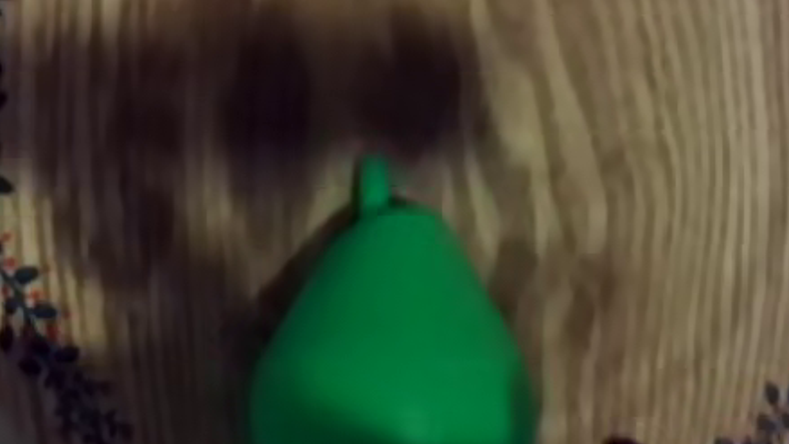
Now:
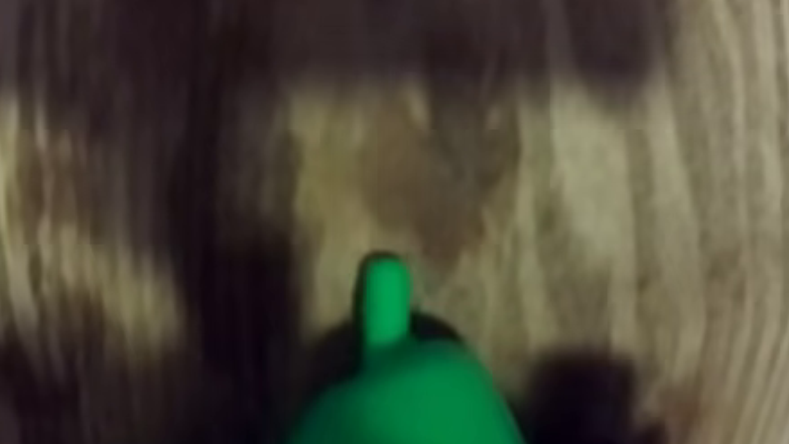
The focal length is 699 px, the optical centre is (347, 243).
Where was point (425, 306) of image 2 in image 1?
[400, 191]
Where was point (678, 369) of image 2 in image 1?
[591, 242]
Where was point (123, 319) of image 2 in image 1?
[187, 210]
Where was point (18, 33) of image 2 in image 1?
[123, 13]
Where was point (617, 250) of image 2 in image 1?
[532, 150]
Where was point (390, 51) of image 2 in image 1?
[370, 21]
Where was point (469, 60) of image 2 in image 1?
[421, 25]
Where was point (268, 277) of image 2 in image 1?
[293, 174]
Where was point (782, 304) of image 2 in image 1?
[666, 192]
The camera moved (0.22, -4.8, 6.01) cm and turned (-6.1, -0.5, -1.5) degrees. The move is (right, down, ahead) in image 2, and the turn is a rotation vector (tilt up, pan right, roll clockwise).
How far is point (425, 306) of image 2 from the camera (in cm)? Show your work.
In image 1: (400, 191)
Lens distortion: small
Without the rotation = (400, 191) rotated by (6.1, 0.5, 1.5) degrees = (409, 117)
Parallax in y = 117 - 306 = -189 px
Pixels from centre = 117 - 243 = -126 px
Depth = (focal length × move down - pixels from centre × move ahead) / parallax = (699 × (-4.8) - (-126) × 6.01) / (-189) = (-3355.2 - (-757.26)) / (-189) = -2597.94 / (-189) = 13.7 cm
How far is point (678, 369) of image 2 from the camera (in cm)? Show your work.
In image 1: (591, 242)
Lens distortion: too large to triangulate
Estimated depth ≈ 13.9 cm
